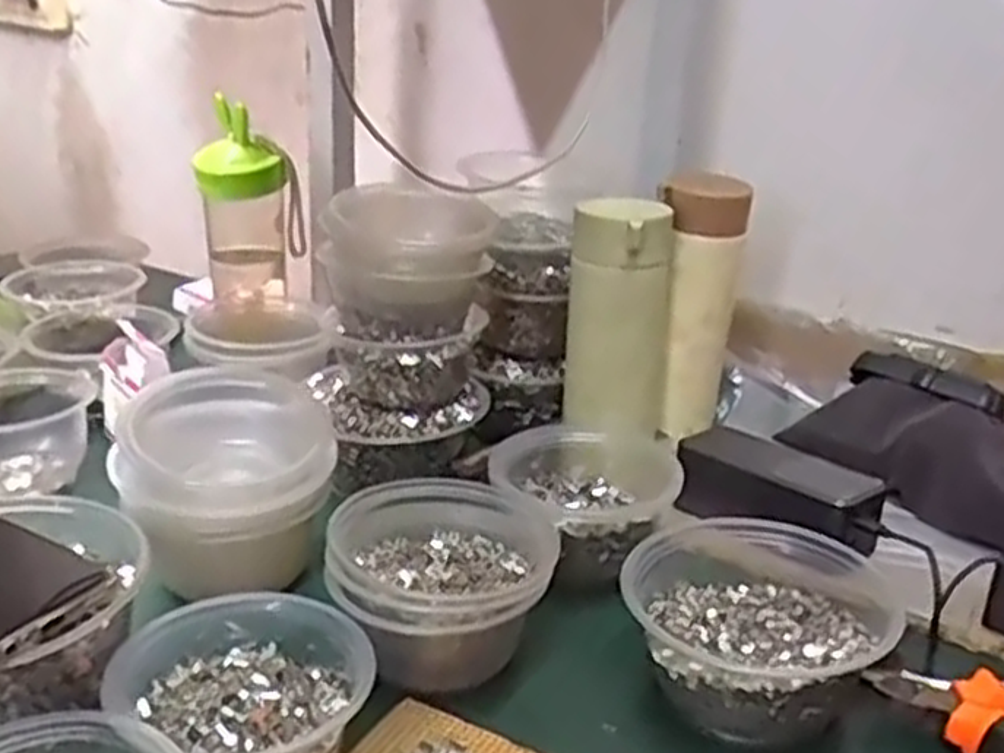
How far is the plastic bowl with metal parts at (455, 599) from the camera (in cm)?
55.1
